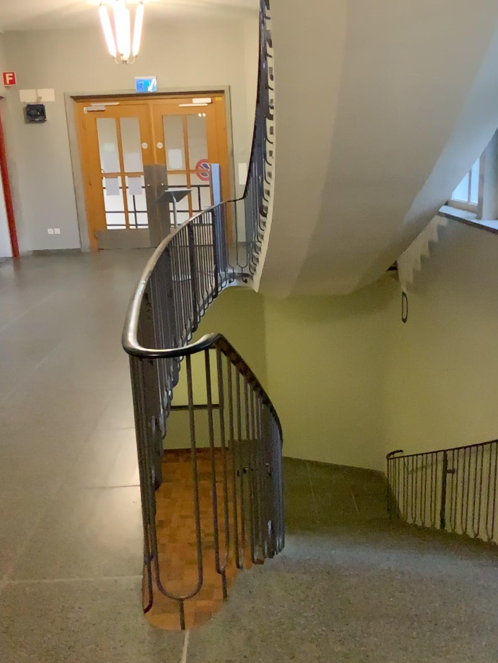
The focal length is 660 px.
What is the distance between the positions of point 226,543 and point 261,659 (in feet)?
1.27

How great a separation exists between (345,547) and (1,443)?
1.88 metres

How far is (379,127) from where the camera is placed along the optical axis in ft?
14.0

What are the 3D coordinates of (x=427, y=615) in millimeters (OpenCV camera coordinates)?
(556, 888, 2076)

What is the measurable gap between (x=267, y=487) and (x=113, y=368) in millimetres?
1816

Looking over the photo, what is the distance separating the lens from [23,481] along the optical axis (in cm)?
310

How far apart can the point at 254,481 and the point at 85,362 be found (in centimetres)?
208

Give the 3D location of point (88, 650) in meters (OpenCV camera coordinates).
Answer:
(-0.48, 0.96, 2.01)

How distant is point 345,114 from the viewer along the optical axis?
13.5 ft

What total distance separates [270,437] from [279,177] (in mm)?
2216

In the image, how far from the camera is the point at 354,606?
7.00 ft

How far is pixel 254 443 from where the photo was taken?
3.15 metres

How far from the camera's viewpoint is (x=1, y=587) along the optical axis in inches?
91.7

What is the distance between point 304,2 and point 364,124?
3.60 feet

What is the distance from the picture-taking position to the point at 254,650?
1.98 m

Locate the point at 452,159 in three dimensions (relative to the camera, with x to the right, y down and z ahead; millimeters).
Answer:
(1488, -1265, 4825)

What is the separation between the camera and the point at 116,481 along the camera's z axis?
3044 mm

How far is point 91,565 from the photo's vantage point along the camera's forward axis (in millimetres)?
2423
